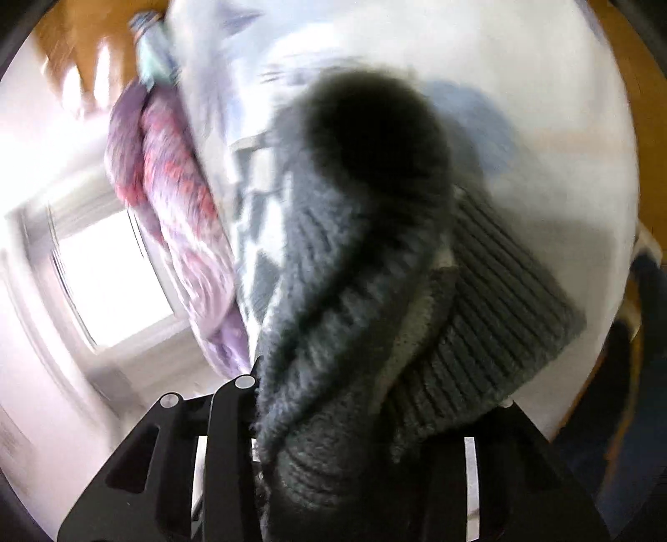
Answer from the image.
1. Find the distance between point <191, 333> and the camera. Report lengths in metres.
2.97
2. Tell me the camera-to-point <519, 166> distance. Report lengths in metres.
0.11
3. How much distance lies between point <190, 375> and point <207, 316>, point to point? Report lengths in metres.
2.96
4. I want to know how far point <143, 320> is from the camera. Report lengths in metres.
2.70
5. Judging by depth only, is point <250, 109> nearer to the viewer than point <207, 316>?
yes
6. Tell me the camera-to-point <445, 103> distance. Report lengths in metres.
0.13
